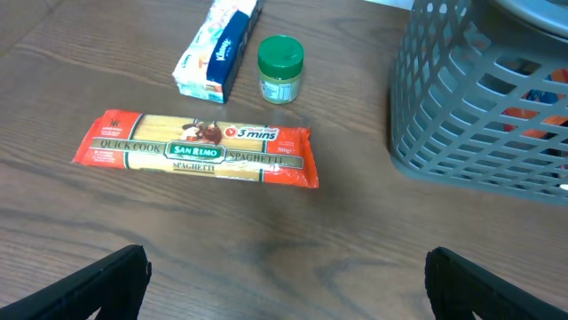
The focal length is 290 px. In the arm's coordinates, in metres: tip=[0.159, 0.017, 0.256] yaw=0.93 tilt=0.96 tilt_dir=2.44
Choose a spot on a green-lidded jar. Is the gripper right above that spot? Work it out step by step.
Green-lidded jar: at (280, 50)
Spot straight below the gripper: (266, 302)
Gap right in the image ≈ 0.007 m
Gap up in the image ≈ 0.316 m
Image right, in the arm's axes = (cos(yaw), sin(yaw)) = (cos(0.93), sin(0.93)) = (0.598, 0.802)
Image up, in the arm's axes = (-sin(yaw), cos(yaw)) = (-0.802, 0.598)
Move = gap right × image right + gap up × image up = 0.007 × (0.598, 0.802) + 0.316 × (-0.802, 0.598) = (-0.249, 0.195) m
Target = tip + move = (0.159, 0.017) + (-0.249, 0.195) = (-0.090, 0.212) m
Length of the move = √((-0.249)² + 0.195²) = 0.316 m
Lined up (within 0.02 m)? 0.316 ≥ 0.02, so no
